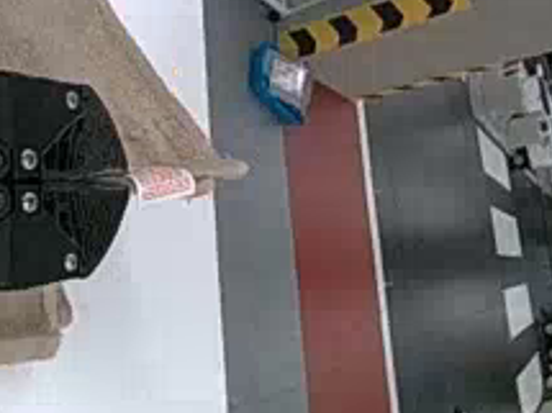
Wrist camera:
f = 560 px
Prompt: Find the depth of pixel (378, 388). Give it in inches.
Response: 109.4in.

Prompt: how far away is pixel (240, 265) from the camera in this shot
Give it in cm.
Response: 193.3cm.

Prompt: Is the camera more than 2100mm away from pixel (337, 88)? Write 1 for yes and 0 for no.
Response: 1

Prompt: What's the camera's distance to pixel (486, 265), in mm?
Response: 5534mm.

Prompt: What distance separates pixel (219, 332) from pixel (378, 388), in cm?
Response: 252.3cm.

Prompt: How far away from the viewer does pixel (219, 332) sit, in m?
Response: 0.451m.

